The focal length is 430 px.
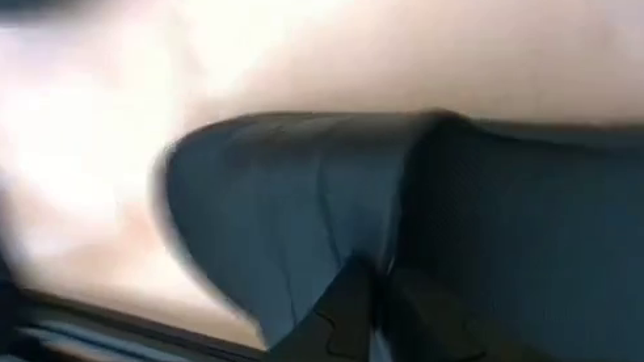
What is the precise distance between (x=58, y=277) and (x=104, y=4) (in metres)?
0.21

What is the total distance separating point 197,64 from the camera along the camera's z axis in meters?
0.19

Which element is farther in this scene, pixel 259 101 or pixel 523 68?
pixel 259 101

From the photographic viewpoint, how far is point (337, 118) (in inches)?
6.38

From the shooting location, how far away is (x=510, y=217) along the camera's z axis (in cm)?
15.0

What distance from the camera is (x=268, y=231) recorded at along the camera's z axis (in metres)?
0.17

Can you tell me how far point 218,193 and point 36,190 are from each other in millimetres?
170

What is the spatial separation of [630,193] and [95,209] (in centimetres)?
27.5

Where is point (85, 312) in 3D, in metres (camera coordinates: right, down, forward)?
(-0.170, 0.095, 0.305)

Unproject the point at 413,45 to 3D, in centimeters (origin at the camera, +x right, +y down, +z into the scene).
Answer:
(3.3, -4.9, 15.3)

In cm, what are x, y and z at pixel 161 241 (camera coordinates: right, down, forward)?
(-9.4, 3.6, 25.1)

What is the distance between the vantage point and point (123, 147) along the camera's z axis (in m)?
0.23

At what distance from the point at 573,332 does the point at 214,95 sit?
179 millimetres

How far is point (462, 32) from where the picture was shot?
0.476 feet

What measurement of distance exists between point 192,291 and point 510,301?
0.602 ft

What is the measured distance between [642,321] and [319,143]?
13.3 cm

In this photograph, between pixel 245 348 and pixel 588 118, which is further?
pixel 245 348

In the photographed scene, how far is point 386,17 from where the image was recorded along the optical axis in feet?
0.50

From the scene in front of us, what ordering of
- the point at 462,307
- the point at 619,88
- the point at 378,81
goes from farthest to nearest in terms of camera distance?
the point at 378,81
the point at 619,88
the point at 462,307

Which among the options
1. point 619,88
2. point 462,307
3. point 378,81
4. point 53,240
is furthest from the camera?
point 53,240

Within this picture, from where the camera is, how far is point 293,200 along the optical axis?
151mm

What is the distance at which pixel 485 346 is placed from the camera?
59 mm

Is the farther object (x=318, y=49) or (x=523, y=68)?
(x=318, y=49)
